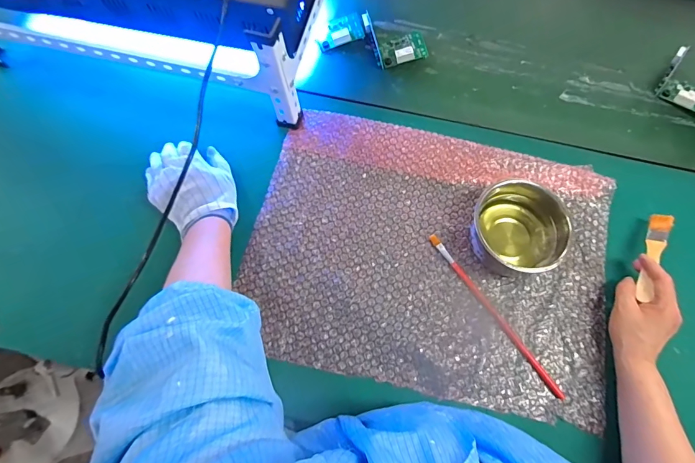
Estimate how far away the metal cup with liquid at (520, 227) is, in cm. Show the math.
Edge pixels: (470, 227), (571, 227)
Real span parallel to the image plane ≈ 13.4 cm
Span in the image = 571 - 470 = 101 px
Focal length ≈ 390 px
Distance = focal length * real span / span in the image = 390 * 13.4 / 101 = 51.7 cm
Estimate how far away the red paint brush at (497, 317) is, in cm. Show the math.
Edge pixels: (429, 235), (564, 400)
Real span parallel to the image plane ≈ 27.7 cm
Span in the image = sqrt((564 - 429)^2 + (400 - 235)^2) = 213 px
Distance = focal length * real span / span in the image = 390 * 27.7 / 213 = 50.7 cm
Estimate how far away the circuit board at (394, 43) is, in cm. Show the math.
Edge pixels: (364, 37), (423, 37)
Real span parallel to the image plane ≈ 10.0 cm
Span in the image = 423 - 364 = 59 px
Distance = focal length * real span / span in the image = 390 * 10.0 / 59 = 66.1 cm
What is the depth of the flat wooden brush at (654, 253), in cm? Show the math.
Edge pixels: (662, 214), (645, 303)
Real span parallel to the image plane ≈ 11.9 cm
Span in the image = sqrt((662 - 645)^2 + (303 - 214)^2) = 91 px
Distance = focal length * real span / span in the image = 390 * 11.9 / 91 = 51.0 cm
